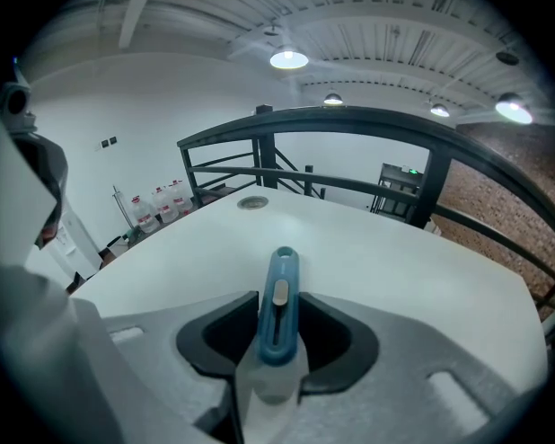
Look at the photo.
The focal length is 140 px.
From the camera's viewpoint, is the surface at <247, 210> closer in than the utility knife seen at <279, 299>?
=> No
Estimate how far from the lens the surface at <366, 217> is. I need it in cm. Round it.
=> 23 cm
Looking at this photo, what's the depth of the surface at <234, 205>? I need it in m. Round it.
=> 0.28 m
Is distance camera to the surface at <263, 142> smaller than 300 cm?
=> Yes
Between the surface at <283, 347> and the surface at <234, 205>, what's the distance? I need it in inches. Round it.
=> 10 in
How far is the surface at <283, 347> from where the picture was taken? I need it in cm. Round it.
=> 8 cm
